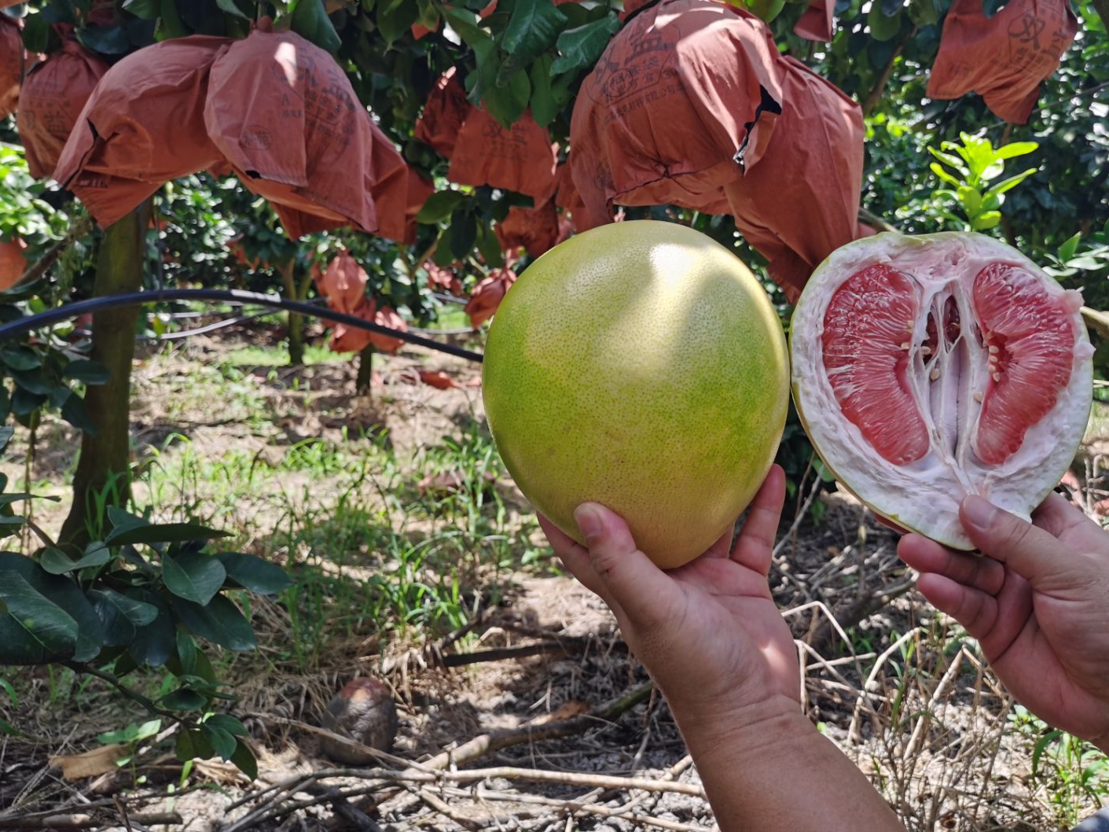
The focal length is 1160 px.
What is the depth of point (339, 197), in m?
0.64
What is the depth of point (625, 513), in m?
0.50
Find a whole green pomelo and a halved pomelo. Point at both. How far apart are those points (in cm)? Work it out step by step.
Whole green pomelo: at (640, 384), depth ≈ 49.2 cm
Halved pomelo: at (941, 377), depth ≈ 64.8 cm
Difference across the image ≈ 16.8 cm
Depth difference = 64.8 - 49.2 = 15.6 cm
Distance = √(difference across the image² + depth difference²) = √(16.8² + 15.6²) = 22.9 cm
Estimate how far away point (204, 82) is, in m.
0.63
